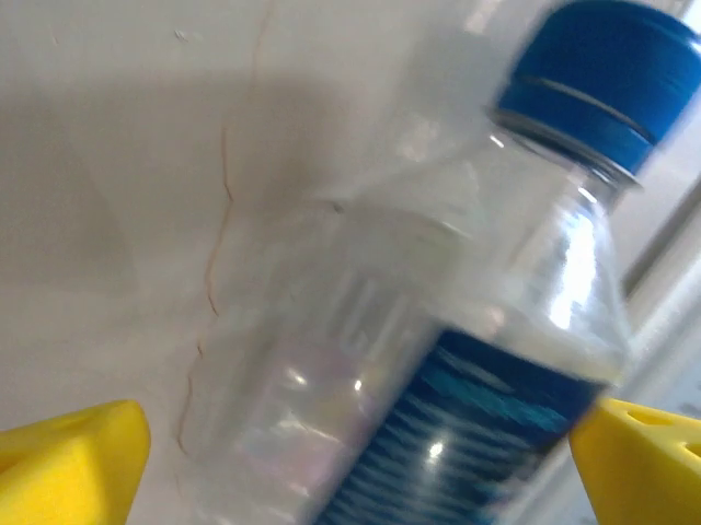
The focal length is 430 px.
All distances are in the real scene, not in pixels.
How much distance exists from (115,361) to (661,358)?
17.7cm

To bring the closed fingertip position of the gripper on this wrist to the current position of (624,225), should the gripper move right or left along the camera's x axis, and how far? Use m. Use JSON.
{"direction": "right", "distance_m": 0.079}

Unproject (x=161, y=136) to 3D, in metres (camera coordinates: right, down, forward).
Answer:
(-0.041, -0.027, 0.093)

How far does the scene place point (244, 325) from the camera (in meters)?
0.116

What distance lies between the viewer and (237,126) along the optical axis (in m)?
0.095

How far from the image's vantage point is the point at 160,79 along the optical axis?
0.291ft

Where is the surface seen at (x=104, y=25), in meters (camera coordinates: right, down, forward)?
(-0.048, -0.046, 0.083)

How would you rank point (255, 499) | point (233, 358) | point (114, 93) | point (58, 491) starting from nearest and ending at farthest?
point (58, 491) < point (114, 93) < point (233, 358) < point (255, 499)

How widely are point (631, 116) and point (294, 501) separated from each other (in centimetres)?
14.6

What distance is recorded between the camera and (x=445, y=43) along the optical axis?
0.315 ft

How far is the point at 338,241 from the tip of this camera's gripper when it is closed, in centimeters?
4.4

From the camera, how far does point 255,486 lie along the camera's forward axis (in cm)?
14.0

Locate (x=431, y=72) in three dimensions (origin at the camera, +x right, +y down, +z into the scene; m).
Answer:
(0.018, -0.043, 0.098)

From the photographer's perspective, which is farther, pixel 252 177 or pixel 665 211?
pixel 665 211

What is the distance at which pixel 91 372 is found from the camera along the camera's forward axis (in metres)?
0.113

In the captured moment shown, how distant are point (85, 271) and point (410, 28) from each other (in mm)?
93

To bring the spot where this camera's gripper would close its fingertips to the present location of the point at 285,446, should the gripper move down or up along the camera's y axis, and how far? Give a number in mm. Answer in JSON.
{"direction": "down", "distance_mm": 24}

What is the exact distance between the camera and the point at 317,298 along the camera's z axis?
0.116 m

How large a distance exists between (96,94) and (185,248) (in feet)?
0.123

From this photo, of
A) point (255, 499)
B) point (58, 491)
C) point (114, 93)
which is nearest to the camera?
point (58, 491)

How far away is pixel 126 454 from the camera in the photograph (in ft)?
0.283

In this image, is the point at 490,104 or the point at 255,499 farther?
the point at 255,499

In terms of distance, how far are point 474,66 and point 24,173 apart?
0.102m

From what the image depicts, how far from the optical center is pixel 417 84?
99mm

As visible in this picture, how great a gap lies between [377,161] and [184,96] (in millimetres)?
45

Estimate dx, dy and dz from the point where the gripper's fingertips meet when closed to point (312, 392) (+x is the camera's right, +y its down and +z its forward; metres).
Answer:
(-0.013, 0.004, 0.034)
